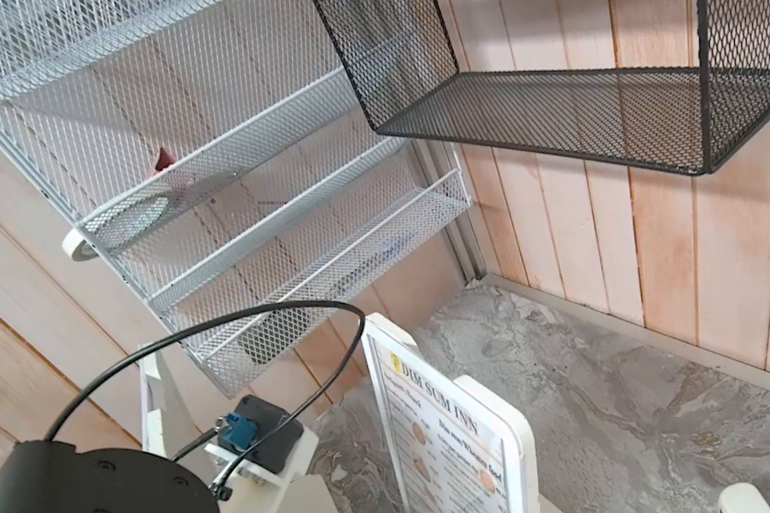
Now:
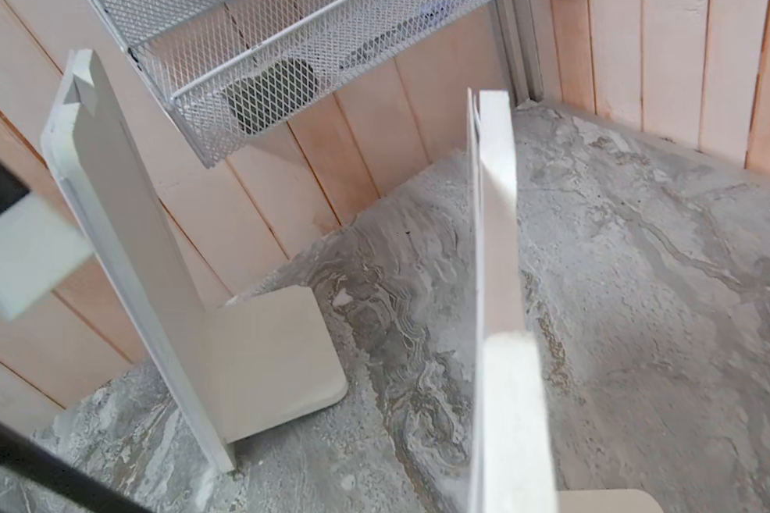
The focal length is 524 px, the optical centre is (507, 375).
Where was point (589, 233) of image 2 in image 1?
[530, 398]
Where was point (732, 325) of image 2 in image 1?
[640, 468]
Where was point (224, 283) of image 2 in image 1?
hidden
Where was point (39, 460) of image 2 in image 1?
moved
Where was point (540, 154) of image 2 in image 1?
[487, 329]
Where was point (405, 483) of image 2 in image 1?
out of view
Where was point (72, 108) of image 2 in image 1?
[156, 414]
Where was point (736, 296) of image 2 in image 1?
[641, 443]
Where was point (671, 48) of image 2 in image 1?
[576, 246]
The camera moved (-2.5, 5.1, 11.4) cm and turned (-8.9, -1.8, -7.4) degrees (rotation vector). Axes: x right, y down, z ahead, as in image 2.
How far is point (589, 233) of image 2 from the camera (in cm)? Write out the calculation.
Match in image 1: (530, 398)
Lens distortion: small, but non-square pixels can throw off triangulation
Estimated depth ≈ 43.5 cm
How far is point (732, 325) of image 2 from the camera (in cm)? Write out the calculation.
Match in image 1: (640, 468)
Lens distortion: small
Without the rotation = (640, 468) rotated by (8.9, 1.8, 7.4) degrees = (647, 403)
Parallax in x = 647 - 732 = -85 px
Pixels from centre = 647 - 507 = 140 px
Depth = (focal length × move right - pixels from centre × move ahead) / parallax = (524 × (-2.5) - 140 × 11.4) / (-85) = (-1310 - 1596) / (-85) = -2906 / (-85) = 34.2 cm
